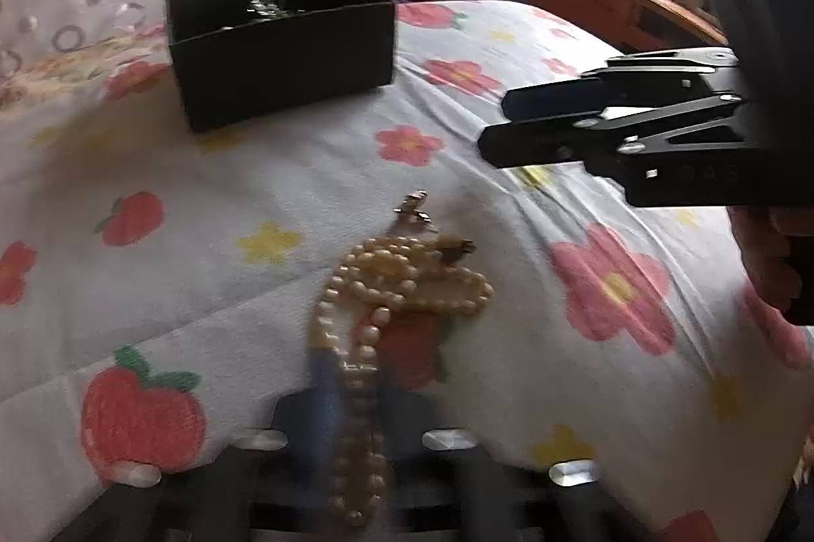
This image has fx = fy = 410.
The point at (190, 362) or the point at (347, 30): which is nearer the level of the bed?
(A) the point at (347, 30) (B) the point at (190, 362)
B
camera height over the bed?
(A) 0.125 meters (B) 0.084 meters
A
